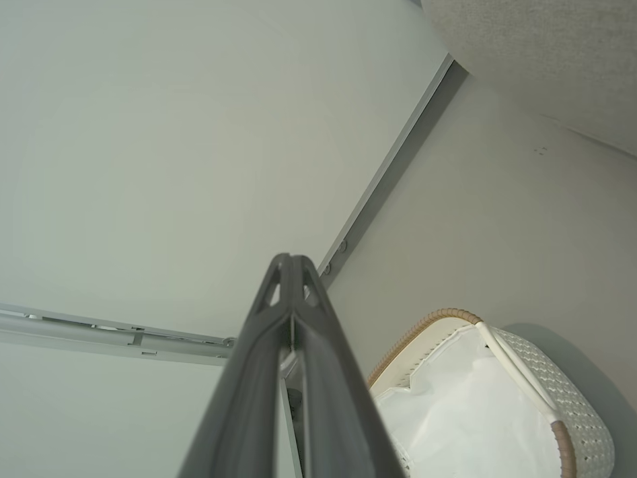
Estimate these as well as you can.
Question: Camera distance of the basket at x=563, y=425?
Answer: It's about 299 millimeters away.

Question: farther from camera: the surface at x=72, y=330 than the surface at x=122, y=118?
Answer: yes

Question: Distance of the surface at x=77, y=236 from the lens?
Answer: Around 677 millimeters.

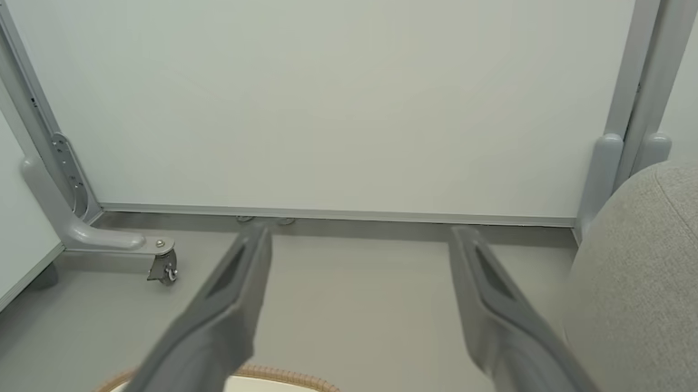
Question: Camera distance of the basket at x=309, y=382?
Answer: It's about 456 millimeters away.

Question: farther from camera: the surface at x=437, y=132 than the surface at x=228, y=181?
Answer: no

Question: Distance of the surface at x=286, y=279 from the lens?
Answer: Around 801 millimeters.

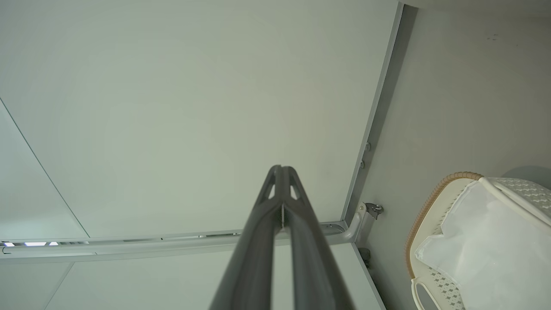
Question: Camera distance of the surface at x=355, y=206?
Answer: It's about 1007 millimeters away.

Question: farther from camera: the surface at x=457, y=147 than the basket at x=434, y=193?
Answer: yes

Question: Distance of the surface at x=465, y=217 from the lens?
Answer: Around 412 millimeters.

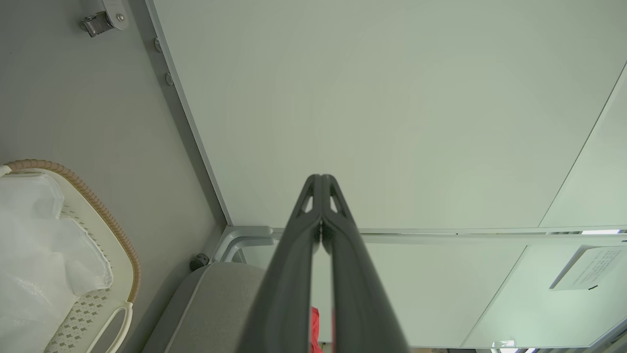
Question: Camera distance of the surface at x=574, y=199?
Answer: It's about 695 millimeters away.

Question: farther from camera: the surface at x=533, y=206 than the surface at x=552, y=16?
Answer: yes

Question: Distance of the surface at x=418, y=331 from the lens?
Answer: Around 1176 millimeters.

